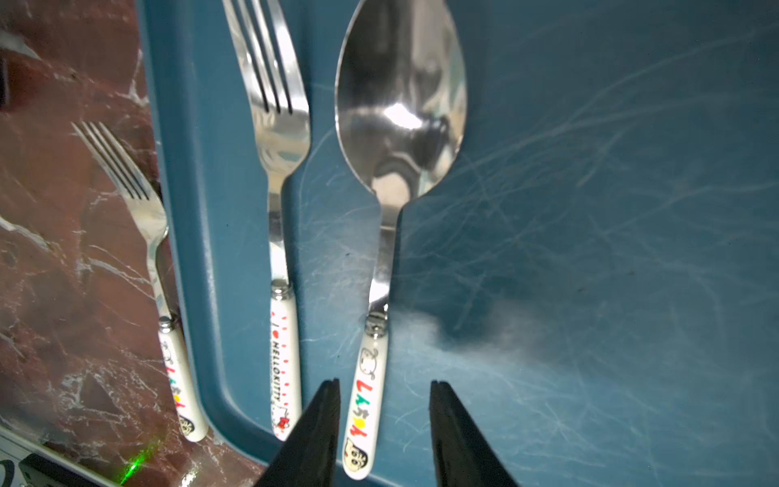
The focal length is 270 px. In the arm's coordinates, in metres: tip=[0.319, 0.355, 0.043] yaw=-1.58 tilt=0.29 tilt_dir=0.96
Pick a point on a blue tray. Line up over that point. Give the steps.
Blue tray: at (585, 283)
Spot straight below the gripper: (397, 353)
Offset right in the image ≈ 0.062 m
Offset up in the image ≈ 0.039 m
Image right, in the arm's axes = (cos(yaw), sin(yaw)) = (cos(-1.58), sin(-1.58)) = (-0.009, -1.000)
Image up, in the arm's axes = (-sin(yaw), cos(yaw)) = (1.000, -0.009)
Move = offset right * image right + offset up * image up = 0.062 * (-0.009, -1.000) + 0.039 * (1.000, -0.009) = (0.038, -0.062) m
Target = tip + move = (0.319, 0.355) + (0.038, -0.062) = (0.357, 0.293) m
Distance to move = sqrt(0.038^2 + (-0.062)^2) = 0.073 m
Lined up before moving (within 0.02 m)? 0.073 >= 0.02, so no
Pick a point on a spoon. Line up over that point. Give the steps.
Spoon: at (401, 66)
Spot straight below the gripper: (397, 353)
Offset right in the image ≈ 0.002 m
Offset up in the image ≈ 0.097 m
Image right, in the arm's axes = (cos(yaw), sin(yaw)) = (cos(-1.58), sin(-1.58)) = (-0.009, -1.000)
Image up, in the arm's axes = (-sin(yaw), cos(yaw)) = (1.000, -0.009)
Move = offset right * image right + offset up * image up = 0.002 * (-0.009, -1.000) + 0.097 * (1.000, -0.009) = (0.097, -0.003) m
Target = tip + move = (0.319, 0.355) + (0.097, -0.003) = (0.416, 0.352) m
Distance to move = sqrt(0.097^2 + (-0.003)^2) = 0.097 m
Lined up before moving (within 0.02 m)? 0.097 >= 0.02, so no
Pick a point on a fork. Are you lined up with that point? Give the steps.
Fork: at (139, 195)
Spot straight below the gripper: (397, 353)
Offset right in the image ≈ -0.128 m
Offset up in the image ≈ 0.057 m
Image right, in the arm's axes = (cos(yaw), sin(yaw)) = (cos(-1.58), sin(-1.58)) = (-0.009, -1.000)
Image up, in the arm's axes = (-sin(yaw), cos(yaw)) = (1.000, -0.009)
Move = offset right * image right + offset up * image up = -0.128 * (-0.009, -1.000) + 0.057 * (1.000, -0.009) = (0.058, 0.127) m
Target = tip + move = (0.319, 0.355) + (0.058, 0.127) = (0.377, 0.482) m
Distance to move = sqrt(0.058^2 + 0.127^2) = 0.140 m
Lined up (within 0.02 m)? 0.140 >= 0.02, so no
